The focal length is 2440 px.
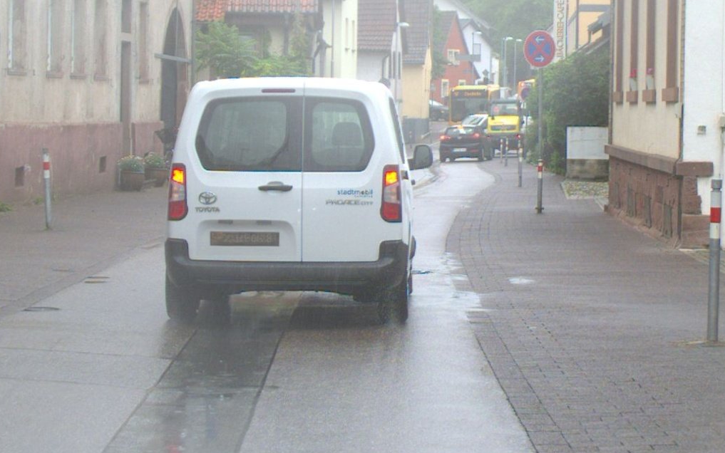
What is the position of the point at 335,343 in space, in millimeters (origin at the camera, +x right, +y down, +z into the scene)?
(-188, 802, 16867)

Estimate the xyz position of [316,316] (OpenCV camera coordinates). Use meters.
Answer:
(-0.32, 0.63, 17.17)

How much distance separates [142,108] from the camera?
44659mm

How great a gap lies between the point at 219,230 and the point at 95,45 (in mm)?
24280

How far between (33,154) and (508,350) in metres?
19.9

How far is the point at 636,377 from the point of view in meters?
14.4

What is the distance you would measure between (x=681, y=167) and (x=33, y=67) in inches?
411

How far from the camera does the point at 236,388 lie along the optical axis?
678 inches

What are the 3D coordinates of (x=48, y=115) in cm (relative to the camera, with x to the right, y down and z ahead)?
(-471, -167, 3650)

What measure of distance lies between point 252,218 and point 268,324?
74cm

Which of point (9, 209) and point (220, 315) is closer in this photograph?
point (220, 315)

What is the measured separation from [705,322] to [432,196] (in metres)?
2.36

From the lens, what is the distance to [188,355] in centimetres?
1719

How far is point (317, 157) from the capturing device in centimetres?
1711

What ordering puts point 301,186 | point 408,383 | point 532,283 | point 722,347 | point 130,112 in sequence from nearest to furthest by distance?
point 408,383, point 722,347, point 301,186, point 532,283, point 130,112

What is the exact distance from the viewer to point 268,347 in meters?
17.2

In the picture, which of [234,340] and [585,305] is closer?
[234,340]

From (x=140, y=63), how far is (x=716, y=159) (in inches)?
751

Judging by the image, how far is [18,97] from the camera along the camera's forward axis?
3329 centimetres

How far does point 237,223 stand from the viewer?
56.2ft

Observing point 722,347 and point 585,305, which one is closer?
point 722,347

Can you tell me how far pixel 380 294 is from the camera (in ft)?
57.6

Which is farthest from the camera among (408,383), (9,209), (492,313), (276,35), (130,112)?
(276,35)
